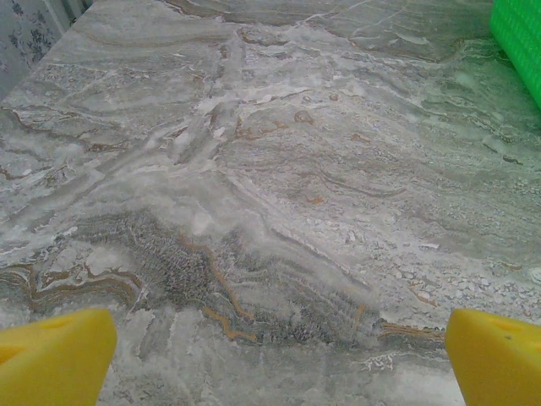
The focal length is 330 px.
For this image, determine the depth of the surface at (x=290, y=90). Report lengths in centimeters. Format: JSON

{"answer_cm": 25.8}

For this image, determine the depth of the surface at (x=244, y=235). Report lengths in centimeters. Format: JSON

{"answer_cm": 18.0}

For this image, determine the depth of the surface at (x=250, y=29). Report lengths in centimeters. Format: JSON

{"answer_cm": 31.8}

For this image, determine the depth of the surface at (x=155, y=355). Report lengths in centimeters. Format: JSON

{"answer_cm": 14.4}

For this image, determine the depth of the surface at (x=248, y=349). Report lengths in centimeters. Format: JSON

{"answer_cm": 14.5}

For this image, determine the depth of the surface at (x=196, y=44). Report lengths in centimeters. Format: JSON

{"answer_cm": 30.3}

